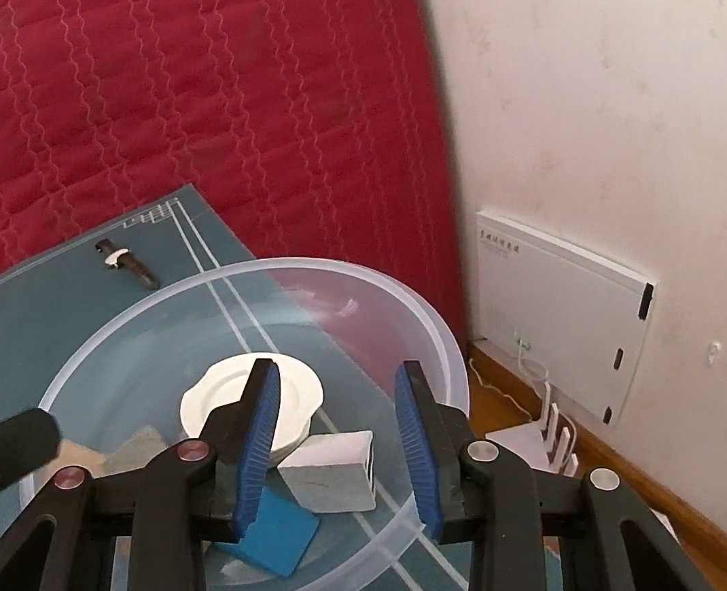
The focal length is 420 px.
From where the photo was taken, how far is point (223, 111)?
1.833ft

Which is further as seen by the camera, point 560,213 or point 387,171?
point 387,171

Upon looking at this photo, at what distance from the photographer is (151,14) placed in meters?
0.440

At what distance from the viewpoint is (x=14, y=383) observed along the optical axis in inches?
10.02

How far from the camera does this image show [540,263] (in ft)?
2.452

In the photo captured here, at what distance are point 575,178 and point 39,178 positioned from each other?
2.707 feet

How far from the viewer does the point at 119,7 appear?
40.9cm

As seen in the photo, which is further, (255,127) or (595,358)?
(595,358)

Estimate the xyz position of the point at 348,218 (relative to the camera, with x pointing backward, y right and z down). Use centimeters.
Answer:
(-74.3, -2.6, -13.7)

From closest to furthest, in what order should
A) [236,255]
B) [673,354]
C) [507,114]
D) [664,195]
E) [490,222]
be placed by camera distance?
[236,255], [664,195], [673,354], [507,114], [490,222]

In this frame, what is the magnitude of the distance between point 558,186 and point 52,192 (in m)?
0.800

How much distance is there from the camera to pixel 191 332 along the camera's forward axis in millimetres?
269

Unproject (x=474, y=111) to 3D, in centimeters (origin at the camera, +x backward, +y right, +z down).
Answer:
(-72.8, 21.7, -34.6)

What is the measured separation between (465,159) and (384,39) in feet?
0.973

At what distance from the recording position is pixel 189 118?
53.7 centimetres

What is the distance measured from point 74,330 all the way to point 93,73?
381 millimetres

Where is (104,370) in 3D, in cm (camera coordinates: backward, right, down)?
(-22.5, -16.1, 5.1)

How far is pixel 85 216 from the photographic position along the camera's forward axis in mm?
510

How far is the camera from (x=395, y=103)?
70.4 cm

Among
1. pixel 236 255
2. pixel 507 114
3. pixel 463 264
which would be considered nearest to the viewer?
pixel 236 255

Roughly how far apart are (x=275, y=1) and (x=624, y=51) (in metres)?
0.519

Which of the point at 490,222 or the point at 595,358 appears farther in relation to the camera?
the point at 490,222

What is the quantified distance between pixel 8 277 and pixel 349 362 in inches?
21.13
